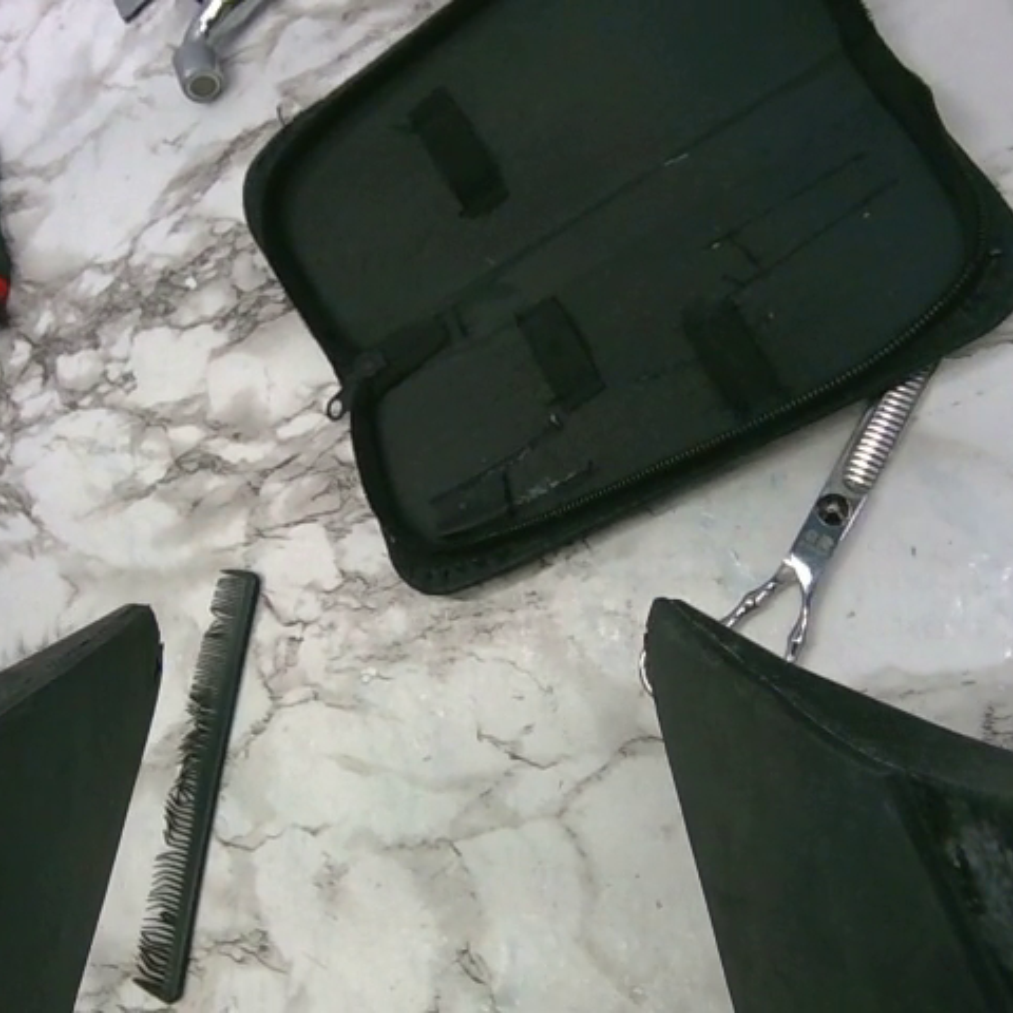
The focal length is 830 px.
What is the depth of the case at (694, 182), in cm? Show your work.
Physical size ≈ 21.0 cm
Edges: (332, 360), (912, 76)
Size in the image = sqrt((912 - 332)^2 + (360 - 76)^2) = 646 px
Depth = focal length * physical size / size in the image = 830 * 21.0 / 646 = 27.0 cm
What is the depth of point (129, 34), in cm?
46.8
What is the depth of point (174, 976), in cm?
32.5
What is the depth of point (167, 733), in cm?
35.2
